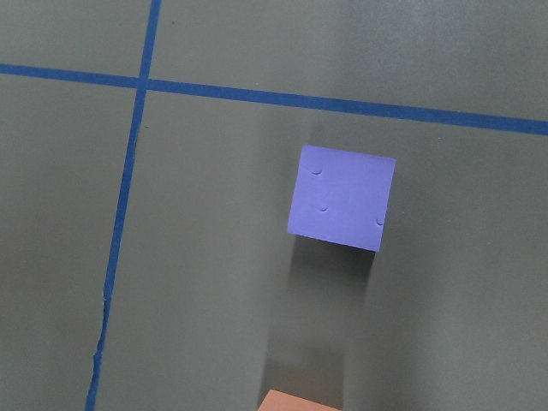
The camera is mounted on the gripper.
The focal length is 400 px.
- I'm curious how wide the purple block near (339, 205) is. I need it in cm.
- That'd be about 6.0 centimeters.
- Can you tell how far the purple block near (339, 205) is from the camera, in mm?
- Roughly 256 millimeters from the viewpoint.
